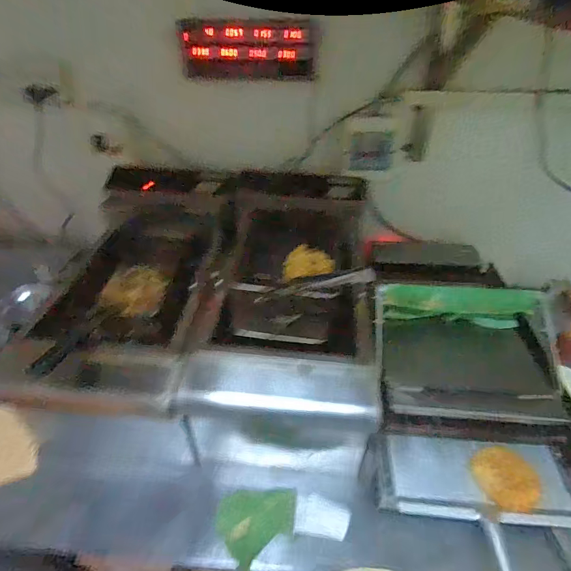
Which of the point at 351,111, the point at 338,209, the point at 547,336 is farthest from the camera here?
the point at 338,209

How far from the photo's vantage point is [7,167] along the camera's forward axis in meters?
1.30

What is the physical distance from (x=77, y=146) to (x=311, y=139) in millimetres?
648

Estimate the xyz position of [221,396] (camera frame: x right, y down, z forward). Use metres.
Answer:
(-0.108, 0.188, 0.616)

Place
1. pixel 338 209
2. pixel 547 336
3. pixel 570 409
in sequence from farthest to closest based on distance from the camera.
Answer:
pixel 338 209 → pixel 547 336 → pixel 570 409

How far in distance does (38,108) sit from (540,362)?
52.43 inches

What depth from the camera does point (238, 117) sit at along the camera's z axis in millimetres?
889

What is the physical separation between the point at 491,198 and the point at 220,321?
0.91m

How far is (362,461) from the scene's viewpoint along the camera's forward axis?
69.5cm

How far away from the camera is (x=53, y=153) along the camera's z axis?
1001 millimetres

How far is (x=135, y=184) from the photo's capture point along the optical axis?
0.93m

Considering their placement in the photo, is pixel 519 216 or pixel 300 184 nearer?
pixel 300 184

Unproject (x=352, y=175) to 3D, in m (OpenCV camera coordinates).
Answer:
(0.176, -0.287, 0.949)

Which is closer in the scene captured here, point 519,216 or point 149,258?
point 149,258

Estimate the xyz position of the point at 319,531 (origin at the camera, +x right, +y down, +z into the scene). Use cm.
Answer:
(6.0, 44.2, 65.3)

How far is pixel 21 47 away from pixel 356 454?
4.397 feet

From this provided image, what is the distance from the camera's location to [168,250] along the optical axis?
3.012 ft

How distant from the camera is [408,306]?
851mm

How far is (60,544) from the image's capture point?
104.8cm

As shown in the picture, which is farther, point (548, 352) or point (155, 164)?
point (155, 164)

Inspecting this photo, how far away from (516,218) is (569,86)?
343 millimetres

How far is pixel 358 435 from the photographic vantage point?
0.70 metres

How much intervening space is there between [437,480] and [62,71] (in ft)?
4.03
